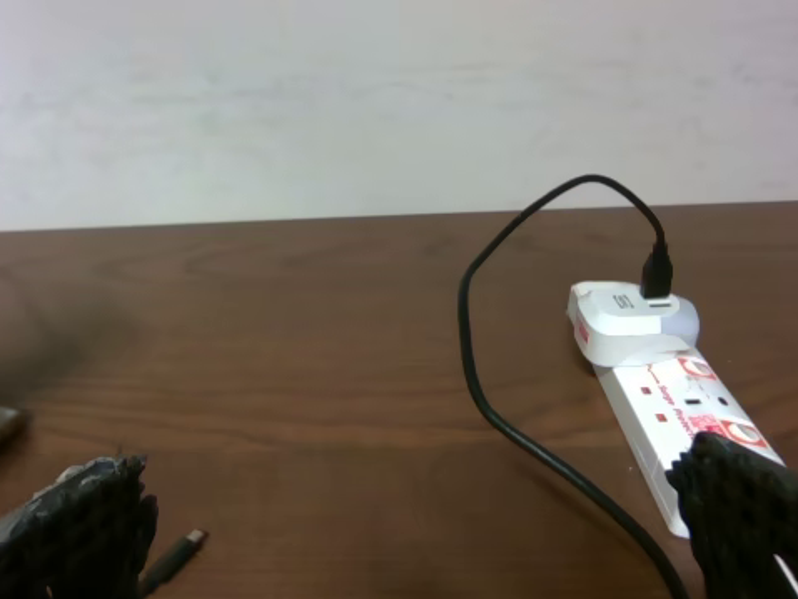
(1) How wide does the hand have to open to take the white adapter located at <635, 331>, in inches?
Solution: about 3 inches
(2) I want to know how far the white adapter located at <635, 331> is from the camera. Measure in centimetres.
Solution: about 31 centimetres
